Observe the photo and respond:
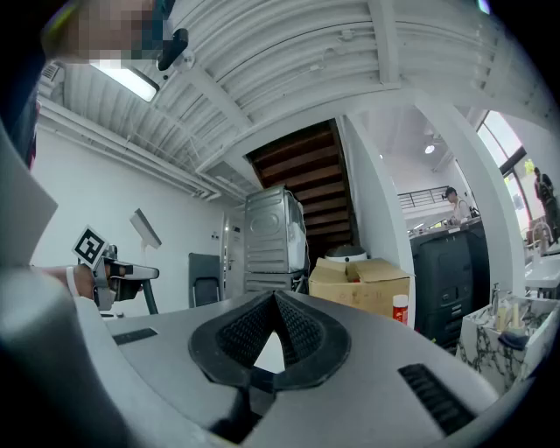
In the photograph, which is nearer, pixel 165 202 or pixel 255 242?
pixel 255 242

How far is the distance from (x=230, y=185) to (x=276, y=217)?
1.417 meters

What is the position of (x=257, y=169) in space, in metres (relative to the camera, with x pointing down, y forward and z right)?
(-0.842, 1.954, -0.347)

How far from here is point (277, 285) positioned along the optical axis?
1058mm

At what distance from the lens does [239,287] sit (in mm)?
2731

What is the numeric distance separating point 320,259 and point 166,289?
2.237 metres

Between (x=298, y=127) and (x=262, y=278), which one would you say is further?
(x=298, y=127)

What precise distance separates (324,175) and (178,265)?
2.674m

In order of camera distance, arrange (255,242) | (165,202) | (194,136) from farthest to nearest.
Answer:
(165,202) > (194,136) > (255,242)

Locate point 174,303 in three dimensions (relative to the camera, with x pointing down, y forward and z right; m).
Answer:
(1.248, 1.556, -1.649)

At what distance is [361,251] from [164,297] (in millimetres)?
2824

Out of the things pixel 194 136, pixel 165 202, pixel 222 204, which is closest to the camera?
pixel 194 136

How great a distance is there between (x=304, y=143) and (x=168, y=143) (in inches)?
78.51

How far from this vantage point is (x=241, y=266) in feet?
9.618

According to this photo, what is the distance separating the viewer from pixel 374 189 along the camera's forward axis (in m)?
1.024

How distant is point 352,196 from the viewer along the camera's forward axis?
7.863 feet

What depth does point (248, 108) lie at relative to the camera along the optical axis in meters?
1.238

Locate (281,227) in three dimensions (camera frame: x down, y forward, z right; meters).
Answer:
(0.040, 1.181, 0.012)

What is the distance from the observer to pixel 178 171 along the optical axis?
161.8 cm

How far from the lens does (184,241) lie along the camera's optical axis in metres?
1.981

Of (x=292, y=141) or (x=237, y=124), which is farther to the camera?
(x=292, y=141)

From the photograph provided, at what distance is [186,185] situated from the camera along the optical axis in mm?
2085

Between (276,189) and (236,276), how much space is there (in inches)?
90.26
